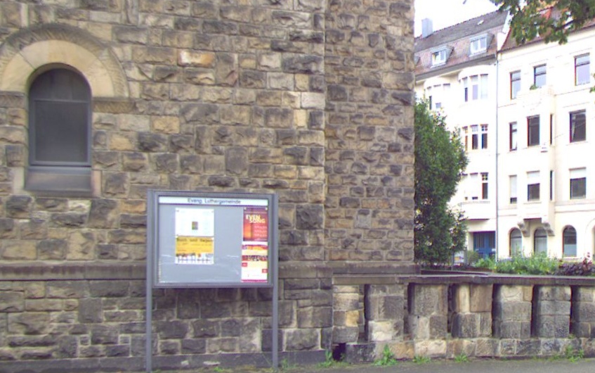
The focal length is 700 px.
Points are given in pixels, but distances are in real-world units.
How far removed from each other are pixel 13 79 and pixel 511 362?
6718 mm

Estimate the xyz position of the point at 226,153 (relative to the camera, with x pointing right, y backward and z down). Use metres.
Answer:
(-0.82, -8.57, -0.36)

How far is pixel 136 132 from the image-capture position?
331 inches

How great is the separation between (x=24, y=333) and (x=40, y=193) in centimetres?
149

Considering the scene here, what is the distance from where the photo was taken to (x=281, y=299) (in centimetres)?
840

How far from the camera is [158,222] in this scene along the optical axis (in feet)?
26.1

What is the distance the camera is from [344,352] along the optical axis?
8.68 meters

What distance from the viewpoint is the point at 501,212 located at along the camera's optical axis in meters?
49.0

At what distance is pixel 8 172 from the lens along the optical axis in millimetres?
8092

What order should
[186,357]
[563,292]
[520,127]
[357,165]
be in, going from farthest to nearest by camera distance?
[520,127] → [357,165] → [563,292] → [186,357]

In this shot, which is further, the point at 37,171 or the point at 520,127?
the point at 520,127

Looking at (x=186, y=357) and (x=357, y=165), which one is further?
(x=357, y=165)

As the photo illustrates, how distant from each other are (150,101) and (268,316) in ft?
9.08

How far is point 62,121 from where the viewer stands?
32.7 ft

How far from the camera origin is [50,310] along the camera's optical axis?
314 inches

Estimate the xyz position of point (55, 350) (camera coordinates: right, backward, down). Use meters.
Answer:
(-2.64, -7.91, 1.76)

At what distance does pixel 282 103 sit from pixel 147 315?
292cm

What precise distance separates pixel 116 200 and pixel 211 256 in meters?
1.24

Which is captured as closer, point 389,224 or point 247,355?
point 247,355

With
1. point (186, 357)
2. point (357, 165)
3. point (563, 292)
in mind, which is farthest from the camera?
point (357, 165)

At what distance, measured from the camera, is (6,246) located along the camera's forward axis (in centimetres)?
802

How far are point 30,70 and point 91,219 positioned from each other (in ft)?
5.61

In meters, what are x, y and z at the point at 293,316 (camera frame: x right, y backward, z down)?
(-0.03, -8.41, 1.52)
